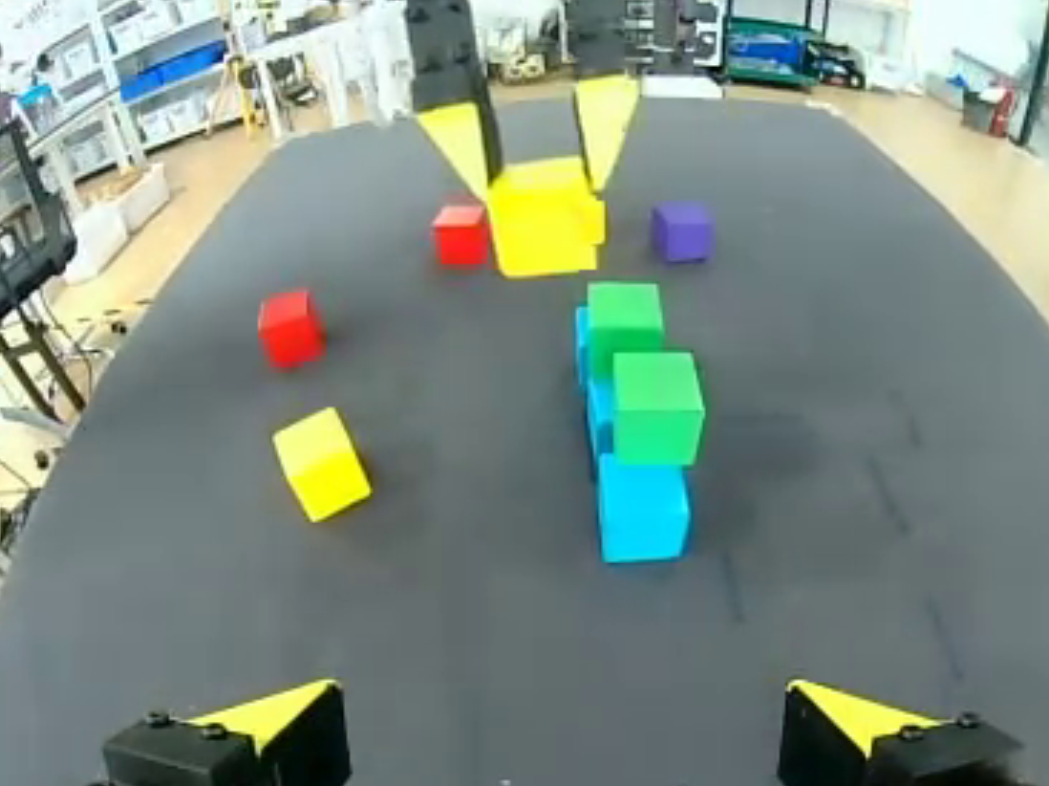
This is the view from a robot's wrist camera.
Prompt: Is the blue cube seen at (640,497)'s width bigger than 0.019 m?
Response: yep

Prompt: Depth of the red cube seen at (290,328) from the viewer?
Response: 29.6 cm

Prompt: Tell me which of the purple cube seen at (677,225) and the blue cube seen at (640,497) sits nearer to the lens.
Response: the blue cube

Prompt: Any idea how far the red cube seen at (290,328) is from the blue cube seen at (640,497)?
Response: 21.7 cm

